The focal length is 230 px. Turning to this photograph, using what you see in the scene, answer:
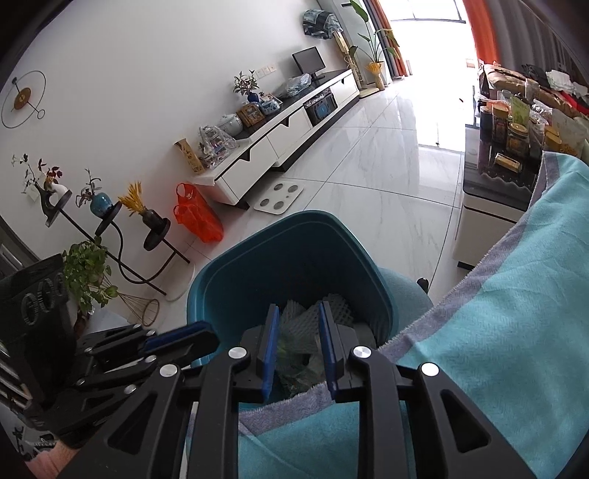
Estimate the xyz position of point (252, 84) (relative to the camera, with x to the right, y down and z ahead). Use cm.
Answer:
(-35.4, -139.2, 143.7)

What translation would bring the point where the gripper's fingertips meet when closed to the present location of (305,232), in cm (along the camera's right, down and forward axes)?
(1.0, -6.3, 13.4)

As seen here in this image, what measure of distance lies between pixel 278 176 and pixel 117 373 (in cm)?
168.7

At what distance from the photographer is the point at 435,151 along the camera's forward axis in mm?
1189

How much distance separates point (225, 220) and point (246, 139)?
1.955 feet

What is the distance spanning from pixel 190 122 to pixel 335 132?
3.937ft

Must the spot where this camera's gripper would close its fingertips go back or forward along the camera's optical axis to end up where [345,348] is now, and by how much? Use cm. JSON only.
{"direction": "back", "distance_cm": 4.7}

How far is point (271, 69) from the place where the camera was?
5.099ft

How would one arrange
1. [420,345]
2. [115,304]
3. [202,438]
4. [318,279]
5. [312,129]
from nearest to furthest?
1. [202,438]
2. [420,345]
3. [318,279]
4. [115,304]
5. [312,129]

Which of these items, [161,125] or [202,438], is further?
[161,125]

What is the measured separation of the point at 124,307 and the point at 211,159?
124.4 cm

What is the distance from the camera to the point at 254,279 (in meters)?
0.295

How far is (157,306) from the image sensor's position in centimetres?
135.9

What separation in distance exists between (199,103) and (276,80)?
2.706ft

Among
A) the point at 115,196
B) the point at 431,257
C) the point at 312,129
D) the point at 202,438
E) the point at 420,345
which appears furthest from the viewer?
the point at 312,129

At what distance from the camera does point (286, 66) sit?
1652 mm

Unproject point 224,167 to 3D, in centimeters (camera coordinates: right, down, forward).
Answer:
(-44.8, -54.6, 129.1)

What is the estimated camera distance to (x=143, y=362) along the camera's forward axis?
93mm

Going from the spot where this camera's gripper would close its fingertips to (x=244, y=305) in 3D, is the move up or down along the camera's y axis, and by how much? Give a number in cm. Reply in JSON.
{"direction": "down", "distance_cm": 3.4}

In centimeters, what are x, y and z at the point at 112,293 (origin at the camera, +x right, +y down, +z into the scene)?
(-109.4, 22.8, 100.2)

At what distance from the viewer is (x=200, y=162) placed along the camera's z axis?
136.2 centimetres

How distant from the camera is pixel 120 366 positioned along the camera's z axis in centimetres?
9.0

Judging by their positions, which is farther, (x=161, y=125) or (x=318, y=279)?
(x=161, y=125)

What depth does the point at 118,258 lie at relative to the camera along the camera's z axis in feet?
3.558

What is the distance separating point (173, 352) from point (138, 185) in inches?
54.14

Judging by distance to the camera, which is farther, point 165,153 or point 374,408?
point 165,153

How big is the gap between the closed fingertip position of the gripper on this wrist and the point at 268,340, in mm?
43
